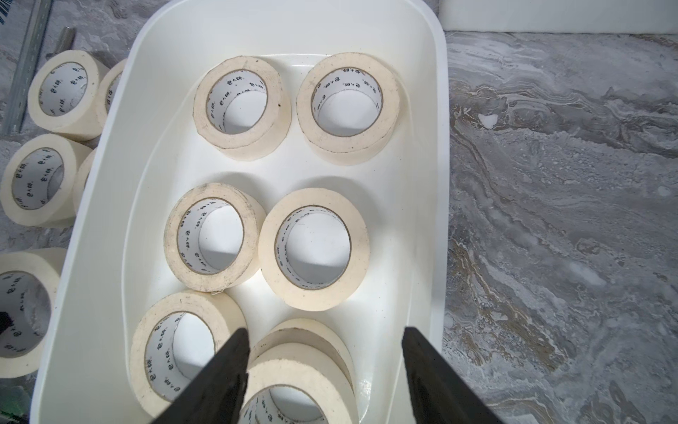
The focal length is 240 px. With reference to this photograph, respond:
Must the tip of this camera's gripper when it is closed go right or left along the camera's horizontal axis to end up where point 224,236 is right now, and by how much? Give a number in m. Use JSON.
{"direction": "left", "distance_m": 0.131}

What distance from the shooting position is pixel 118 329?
0.264m

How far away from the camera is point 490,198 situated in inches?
10.58

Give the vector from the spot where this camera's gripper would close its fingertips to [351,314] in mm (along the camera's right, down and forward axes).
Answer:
(25, 58, 165)

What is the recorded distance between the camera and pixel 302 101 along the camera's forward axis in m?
0.279

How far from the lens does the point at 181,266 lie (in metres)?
0.263

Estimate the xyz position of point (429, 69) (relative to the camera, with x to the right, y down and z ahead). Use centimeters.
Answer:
(9.5, -12.1, 22.3)

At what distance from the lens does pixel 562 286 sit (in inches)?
9.62

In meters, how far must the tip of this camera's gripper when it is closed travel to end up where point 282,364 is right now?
0.130

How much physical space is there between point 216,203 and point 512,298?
34.7 cm

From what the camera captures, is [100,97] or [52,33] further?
[52,33]

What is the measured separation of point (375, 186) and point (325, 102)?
0.125m

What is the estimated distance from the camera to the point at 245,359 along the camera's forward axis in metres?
0.091

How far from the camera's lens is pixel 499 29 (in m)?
0.291

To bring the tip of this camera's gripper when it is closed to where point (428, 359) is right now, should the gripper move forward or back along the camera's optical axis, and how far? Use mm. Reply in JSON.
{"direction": "back", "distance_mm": 21}

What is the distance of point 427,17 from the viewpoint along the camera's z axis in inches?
8.52

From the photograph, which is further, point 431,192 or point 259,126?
point 259,126

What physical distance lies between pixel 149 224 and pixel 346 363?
10.86 inches

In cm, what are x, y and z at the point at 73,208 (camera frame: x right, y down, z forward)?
(-34.5, 0.1, 32.1)

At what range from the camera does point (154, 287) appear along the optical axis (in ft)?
0.966

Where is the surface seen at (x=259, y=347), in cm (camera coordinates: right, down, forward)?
(-6.8, 12.9, 23.5)

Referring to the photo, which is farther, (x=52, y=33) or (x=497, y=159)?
(x=52, y=33)

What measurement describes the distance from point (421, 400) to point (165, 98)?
374mm

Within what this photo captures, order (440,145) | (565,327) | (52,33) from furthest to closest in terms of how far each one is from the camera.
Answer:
(52,33) → (565,327) → (440,145)

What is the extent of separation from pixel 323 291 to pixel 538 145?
0.951 feet

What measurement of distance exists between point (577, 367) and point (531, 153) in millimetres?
208

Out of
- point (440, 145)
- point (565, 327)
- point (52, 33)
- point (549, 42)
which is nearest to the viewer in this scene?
point (440, 145)
